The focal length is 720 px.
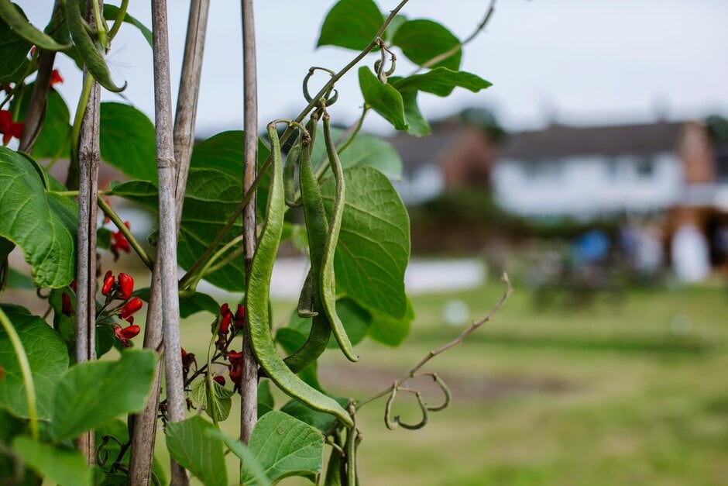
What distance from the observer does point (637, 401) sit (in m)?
5.17

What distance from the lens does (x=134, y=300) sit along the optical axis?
1.51 feet

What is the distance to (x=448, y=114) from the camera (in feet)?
152

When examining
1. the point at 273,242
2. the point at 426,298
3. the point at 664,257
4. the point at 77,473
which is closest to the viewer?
the point at 77,473

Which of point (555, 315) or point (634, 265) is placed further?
point (634, 265)

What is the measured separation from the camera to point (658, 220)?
22.2m

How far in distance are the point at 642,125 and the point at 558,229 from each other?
7711 millimetres

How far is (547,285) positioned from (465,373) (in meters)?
5.48

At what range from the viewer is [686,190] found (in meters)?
24.5

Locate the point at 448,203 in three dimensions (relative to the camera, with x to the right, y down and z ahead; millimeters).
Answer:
(3061, -1426, 25859)

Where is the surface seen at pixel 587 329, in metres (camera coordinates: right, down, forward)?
(2.84, 1.09, 9.09)

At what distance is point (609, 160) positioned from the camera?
25797 mm

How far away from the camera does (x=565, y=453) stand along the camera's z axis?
395 cm

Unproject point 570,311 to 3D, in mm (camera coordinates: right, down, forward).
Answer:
(3162, 1056, 10977)

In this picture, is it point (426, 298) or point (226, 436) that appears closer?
point (226, 436)

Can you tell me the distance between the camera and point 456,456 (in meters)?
3.97

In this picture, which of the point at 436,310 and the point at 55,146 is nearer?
the point at 55,146

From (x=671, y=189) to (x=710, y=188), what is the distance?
1221mm

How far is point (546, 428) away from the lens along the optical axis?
4527 millimetres

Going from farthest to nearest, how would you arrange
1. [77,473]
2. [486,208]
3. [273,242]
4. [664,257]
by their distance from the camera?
[486,208] > [664,257] > [273,242] > [77,473]

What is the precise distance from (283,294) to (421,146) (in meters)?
18.6

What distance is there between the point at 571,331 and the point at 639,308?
9.81ft

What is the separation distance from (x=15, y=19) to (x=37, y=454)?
0.61ft
